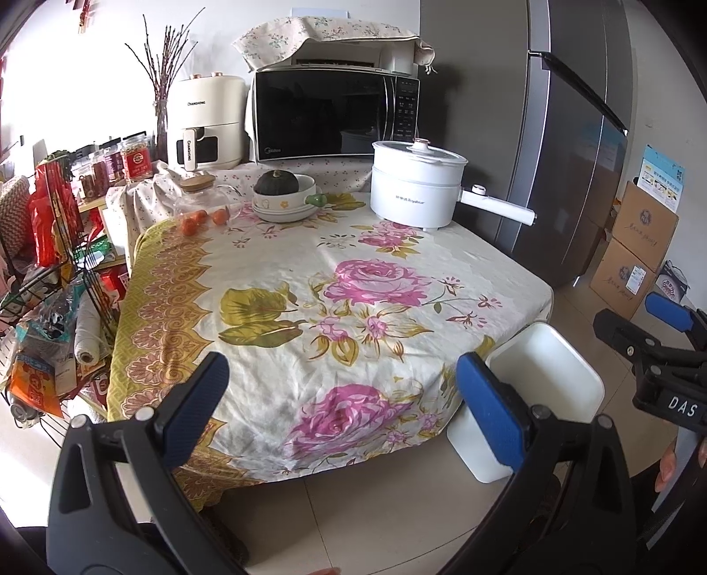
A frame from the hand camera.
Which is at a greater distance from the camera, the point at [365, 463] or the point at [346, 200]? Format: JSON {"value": "point at [346, 200]"}
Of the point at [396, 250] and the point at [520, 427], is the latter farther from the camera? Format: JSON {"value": false}
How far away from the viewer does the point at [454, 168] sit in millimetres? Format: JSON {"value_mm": 521}
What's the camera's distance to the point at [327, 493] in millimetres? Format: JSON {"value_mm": 406}
